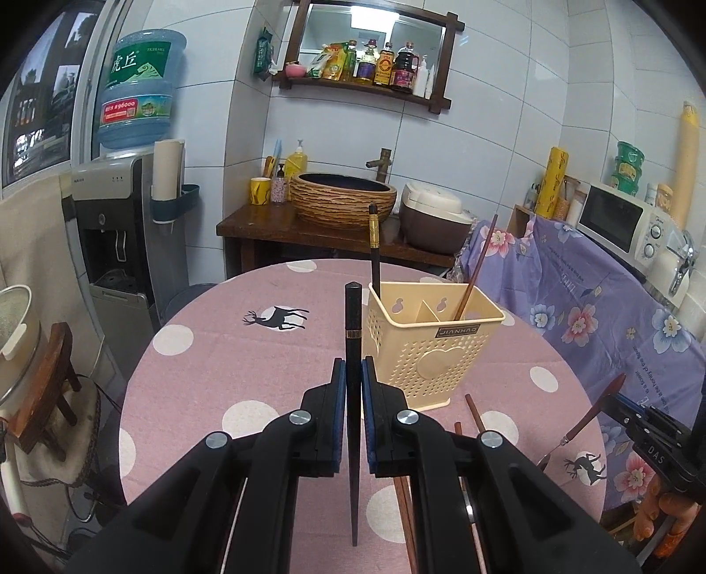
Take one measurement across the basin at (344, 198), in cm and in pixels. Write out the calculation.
True size ≈ 35.9 cm
Opposite edges: (287, 194), (391, 212)
Size in pixels = √((391 − 287)² + (212 − 194)²) = 106 px
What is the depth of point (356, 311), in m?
0.107
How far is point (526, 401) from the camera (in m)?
0.351
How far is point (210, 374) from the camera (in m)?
0.312
